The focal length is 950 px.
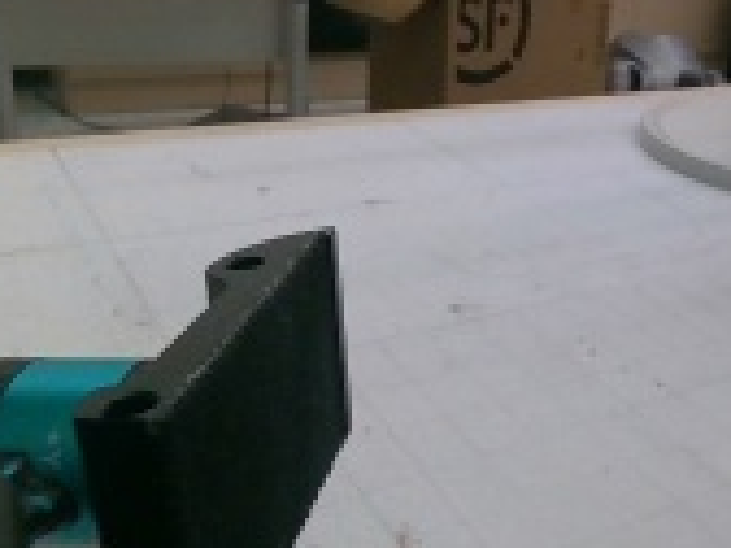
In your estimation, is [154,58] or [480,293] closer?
[480,293]

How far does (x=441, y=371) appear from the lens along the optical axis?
33.2cm

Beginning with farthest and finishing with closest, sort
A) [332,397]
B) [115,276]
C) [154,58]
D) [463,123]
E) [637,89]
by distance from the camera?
[637,89] → [154,58] → [463,123] → [115,276] → [332,397]

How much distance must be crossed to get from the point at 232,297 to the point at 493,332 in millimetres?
276

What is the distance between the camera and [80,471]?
0.080m

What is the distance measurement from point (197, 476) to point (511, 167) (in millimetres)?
472

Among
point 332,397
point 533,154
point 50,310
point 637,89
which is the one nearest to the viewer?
point 332,397

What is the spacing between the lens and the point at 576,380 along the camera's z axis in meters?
0.325

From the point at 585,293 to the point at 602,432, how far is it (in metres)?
0.100

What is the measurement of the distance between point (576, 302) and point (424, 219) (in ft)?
0.343

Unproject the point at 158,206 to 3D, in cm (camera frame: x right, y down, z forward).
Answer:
(-9.2, -3.2, 46.7)

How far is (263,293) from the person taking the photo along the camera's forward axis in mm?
88

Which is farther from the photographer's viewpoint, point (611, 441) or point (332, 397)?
point (611, 441)

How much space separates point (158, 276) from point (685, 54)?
254.9 centimetres

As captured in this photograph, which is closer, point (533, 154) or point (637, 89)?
point (533, 154)

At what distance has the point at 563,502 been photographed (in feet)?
0.876

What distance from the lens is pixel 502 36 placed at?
6.568 feet

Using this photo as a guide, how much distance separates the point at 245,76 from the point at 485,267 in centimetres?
225.3

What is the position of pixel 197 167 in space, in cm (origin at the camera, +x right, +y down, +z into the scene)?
(-8.3, -5.5, 51.5)

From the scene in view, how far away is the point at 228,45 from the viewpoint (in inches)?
81.18

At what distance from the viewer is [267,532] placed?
0.280 feet

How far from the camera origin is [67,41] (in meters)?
1.931

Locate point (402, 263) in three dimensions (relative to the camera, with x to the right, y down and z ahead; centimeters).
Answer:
(1.7, -0.5, 41.4)
